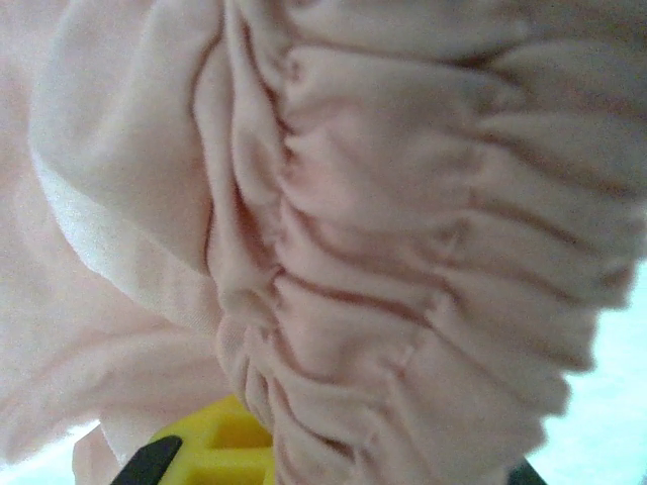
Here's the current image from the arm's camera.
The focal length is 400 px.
Estimate the distance from the camera to pixel (348, 395). I need it in m. -> 0.070
What's the z-distance of pixel (628, 426) from the camera (m)? -> 0.316
Distance of pixel (606, 407) from the lens (m)? -> 0.305
distance from camera to pixel (640, 362) (m)? -> 0.301
